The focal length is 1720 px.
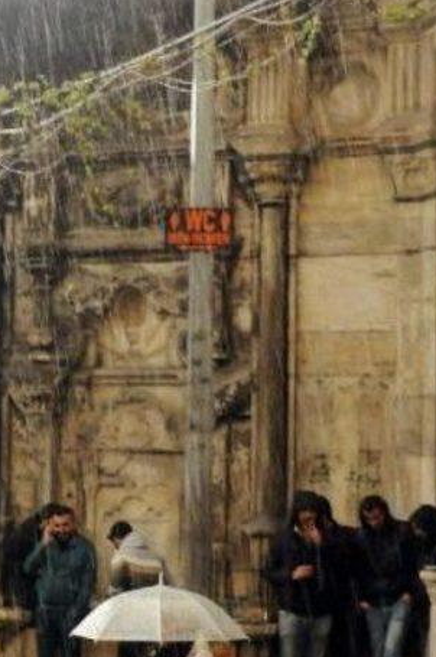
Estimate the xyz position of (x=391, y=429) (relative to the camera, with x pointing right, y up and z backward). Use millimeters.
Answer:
(1390, -810, -13833)

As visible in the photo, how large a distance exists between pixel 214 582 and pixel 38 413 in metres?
2.05

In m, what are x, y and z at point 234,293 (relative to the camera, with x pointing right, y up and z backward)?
(0.14, 0.29, -14.32)

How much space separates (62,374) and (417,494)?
3.15 meters

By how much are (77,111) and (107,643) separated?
14.4 ft

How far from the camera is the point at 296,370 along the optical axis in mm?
14109

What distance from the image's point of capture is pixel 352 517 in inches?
550

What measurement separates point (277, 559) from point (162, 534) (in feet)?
3.99

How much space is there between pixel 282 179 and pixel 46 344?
2.41m

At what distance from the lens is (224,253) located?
1432cm

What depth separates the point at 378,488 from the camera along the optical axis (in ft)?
45.6

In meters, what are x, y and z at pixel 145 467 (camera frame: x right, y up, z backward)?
(-0.61, -1.15, -14.30)

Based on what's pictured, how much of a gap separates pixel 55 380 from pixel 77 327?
489mm

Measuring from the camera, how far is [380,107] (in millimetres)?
14029

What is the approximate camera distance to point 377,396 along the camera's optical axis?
13915 mm

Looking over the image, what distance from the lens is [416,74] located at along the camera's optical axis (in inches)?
543

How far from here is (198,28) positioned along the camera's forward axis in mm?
12931

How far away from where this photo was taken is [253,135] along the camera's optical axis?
556 inches
